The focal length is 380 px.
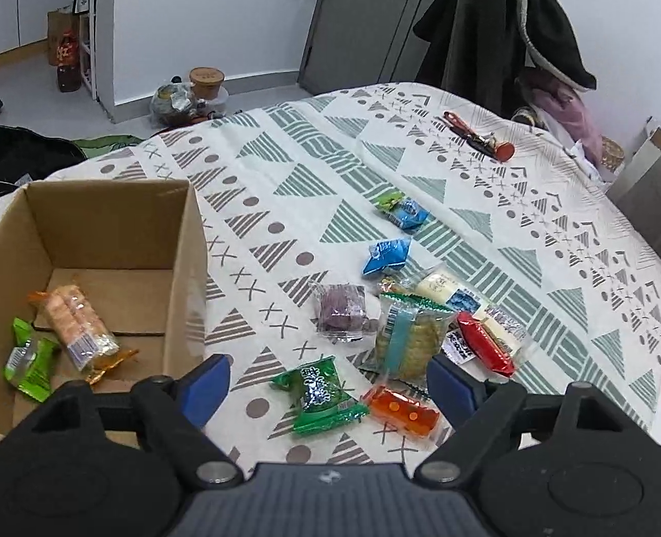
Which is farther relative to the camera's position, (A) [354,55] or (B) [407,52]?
(A) [354,55]

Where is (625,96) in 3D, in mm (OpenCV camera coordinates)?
(875, -509, 788)

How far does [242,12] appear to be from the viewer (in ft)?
4.108

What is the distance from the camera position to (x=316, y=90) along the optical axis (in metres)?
1.700

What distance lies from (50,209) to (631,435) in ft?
1.197

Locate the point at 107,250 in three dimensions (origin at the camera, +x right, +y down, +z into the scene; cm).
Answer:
(-19.4, -1.6, 29.3)

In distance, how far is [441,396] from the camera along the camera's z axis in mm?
123

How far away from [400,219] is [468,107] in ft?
1.464

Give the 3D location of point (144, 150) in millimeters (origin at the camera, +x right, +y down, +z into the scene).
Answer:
(-231, -148, 418)

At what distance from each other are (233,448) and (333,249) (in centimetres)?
22.3

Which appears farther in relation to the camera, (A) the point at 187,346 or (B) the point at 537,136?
(B) the point at 537,136

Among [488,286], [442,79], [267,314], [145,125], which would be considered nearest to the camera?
[267,314]

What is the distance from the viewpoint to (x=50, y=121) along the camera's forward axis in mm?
1137

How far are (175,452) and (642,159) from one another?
874 mm

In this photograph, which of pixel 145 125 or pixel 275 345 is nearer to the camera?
pixel 275 345

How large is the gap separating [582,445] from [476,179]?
567 millimetres

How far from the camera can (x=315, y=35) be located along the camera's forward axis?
1.556m

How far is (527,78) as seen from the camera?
2.784ft

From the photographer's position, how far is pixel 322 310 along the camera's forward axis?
0.319 metres

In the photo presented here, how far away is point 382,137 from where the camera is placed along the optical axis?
1.885 feet

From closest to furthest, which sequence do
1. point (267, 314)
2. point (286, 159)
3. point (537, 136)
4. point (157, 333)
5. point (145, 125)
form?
point (157, 333), point (267, 314), point (286, 159), point (537, 136), point (145, 125)

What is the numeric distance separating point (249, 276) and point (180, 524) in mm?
308

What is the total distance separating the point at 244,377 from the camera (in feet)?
0.917
